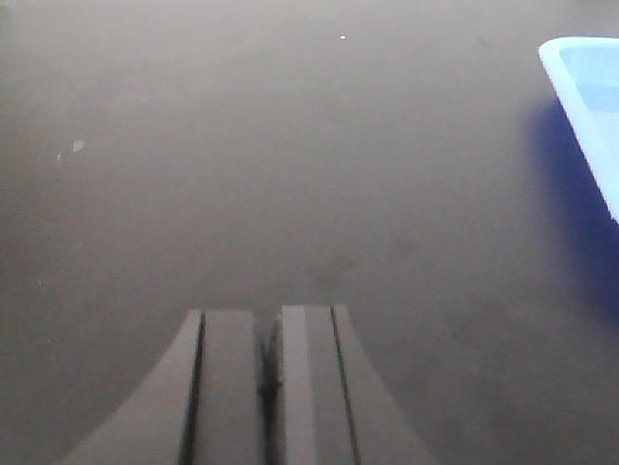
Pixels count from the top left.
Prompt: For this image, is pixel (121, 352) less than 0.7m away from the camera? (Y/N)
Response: Y

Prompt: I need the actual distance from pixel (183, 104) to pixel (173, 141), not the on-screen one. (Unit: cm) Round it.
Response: ~5cm

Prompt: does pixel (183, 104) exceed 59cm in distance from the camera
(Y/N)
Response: N

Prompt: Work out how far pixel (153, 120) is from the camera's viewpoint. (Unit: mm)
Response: ~435mm

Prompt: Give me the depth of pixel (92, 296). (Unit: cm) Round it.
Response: ~30cm

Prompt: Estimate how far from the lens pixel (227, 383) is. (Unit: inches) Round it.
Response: ~4in

